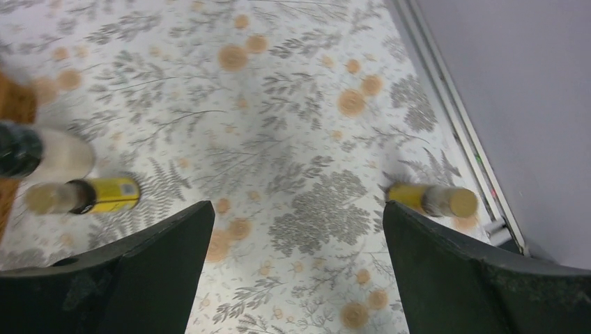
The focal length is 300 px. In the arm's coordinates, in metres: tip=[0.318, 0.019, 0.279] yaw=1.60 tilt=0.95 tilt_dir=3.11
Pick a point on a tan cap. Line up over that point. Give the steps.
Tan cap: pixel (462, 197)
Spot straight below the gripper: (284, 196)
Gap right in the image ~ 0.165 m
Gap up in the image ~ 0.001 m
Image right, in the arm's axes = (cos(yaw), sin(yaw)) = (cos(1.60), sin(1.60)) = (-0.029, 1.000)
Image up, in the arm's axes = (-sin(yaw), cos(yaw)) = (-1.000, -0.029)
Move = gap right * image right + gap up * image up = 0.165 * (-0.029, 1.000) + 0.001 * (-1.000, -0.029) = (-0.006, 0.165) m
Goal = tip + move = (0.318, 0.019) + (-0.006, 0.165) = (0.312, 0.184) m
Length of the move = sqrt((-0.006)**2 + 0.165**2) = 0.165 m
Lined up before the move (within 0.02 m)? 0.165 >= 0.02, so no
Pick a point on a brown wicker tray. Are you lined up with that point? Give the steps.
Brown wicker tray: pixel (17, 95)
Spot straight below the gripper: (284, 196)
Gap right in the image ~ -0.330 m
Gap up in the image ~ 0.128 m
Image right, in the arm's axes = (cos(yaw), sin(yaw)) = (cos(1.60), sin(1.60)) = (-0.029, 1.000)
Image up, in the arm's axes = (-sin(yaw), cos(yaw)) = (-1.000, -0.029)
Move = gap right * image right + gap up * image up = -0.330 * (-0.029, 1.000) + 0.128 * (-1.000, -0.029) = (-0.118, -0.334) m
Goal = tip + move = (0.318, 0.019) + (-0.118, -0.334) = (0.200, -0.315) m
Length of the move = sqrt((-0.118)**2 + (-0.334)**2) = 0.354 m
Lined up (within 0.02 m)? 0.354 >= 0.02, so no
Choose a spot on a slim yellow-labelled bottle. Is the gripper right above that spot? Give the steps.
Slim yellow-labelled bottle: pixel (91, 195)
Spot straight below the gripper: (284, 196)
Gap right in the image ~ -0.197 m
Gap up in the image ~ 0.006 m
Image right, in the arm's axes = (cos(yaw), sin(yaw)) = (cos(1.60), sin(1.60)) = (-0.029, 1.000)
Image up, in the arm's axes = (-sin(yaw), cos(yaw)) = (-1.000, -0.029)
Move = gap right * image right + gap up * image up = -0.197 * (-0.029, 1.000) + 0.006 * (-1.000, -0.029) = (0.000, -0.197) m
Goal = tip + move = (0.318, 0.019) + (0.000, -0.197) = (0.318, -0.178) m
Length of the move = sqrt(0.000**2 + (-0.197)**2) = 0.197 m
Lined up (within 0.02 m)? 0.197 >= 0.02, so no
